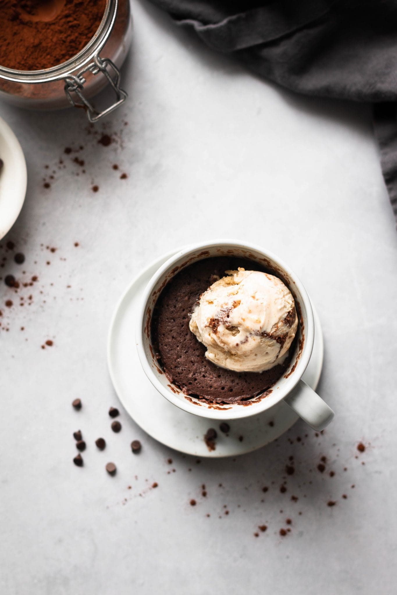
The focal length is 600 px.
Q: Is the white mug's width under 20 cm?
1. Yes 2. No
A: 1
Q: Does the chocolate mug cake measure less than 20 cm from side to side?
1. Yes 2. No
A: 1
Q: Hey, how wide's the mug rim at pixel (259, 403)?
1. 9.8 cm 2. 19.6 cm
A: 1
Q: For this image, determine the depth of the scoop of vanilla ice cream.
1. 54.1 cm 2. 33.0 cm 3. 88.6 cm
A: 2
